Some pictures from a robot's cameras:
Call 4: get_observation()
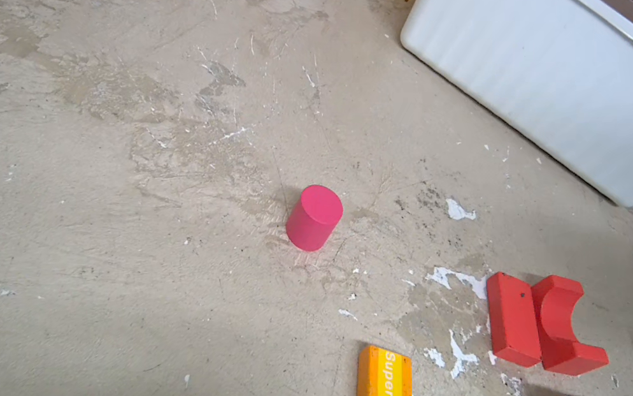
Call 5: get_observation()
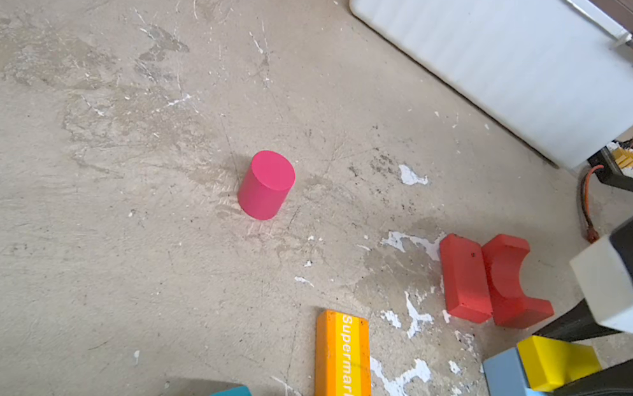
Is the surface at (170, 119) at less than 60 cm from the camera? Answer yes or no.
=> Yes.
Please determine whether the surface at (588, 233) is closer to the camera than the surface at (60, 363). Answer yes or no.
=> No.
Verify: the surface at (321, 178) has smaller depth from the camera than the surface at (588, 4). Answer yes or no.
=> Yes.
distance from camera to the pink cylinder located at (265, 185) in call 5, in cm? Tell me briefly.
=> About 25.9 cm from the camera.
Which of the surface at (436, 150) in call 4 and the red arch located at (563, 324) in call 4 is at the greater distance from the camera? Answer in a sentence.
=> The surface at (436, 150) in call 4 is farther.
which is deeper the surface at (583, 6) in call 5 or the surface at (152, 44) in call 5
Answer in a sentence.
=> My answer is the surface at (583, 6) in call 5.
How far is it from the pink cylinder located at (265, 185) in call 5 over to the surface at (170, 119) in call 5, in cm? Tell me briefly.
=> Estimated: 9.0 cm.
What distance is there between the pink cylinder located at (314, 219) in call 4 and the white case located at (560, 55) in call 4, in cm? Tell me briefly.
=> Straight line: 31.1 cm.
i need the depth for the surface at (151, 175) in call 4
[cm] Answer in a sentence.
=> The depth is 27.5 cm.
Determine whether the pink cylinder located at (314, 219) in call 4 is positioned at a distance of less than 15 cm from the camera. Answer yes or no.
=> No.
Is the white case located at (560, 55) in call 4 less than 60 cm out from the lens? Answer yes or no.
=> Yes.
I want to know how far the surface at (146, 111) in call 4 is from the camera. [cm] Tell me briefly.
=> Somewhere near 30.5 cm.
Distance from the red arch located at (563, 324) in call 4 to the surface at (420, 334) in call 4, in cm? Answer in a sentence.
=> They're about 12.7 cm apart.
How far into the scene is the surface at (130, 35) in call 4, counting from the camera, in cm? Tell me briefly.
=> Looks like 34.4 cm.
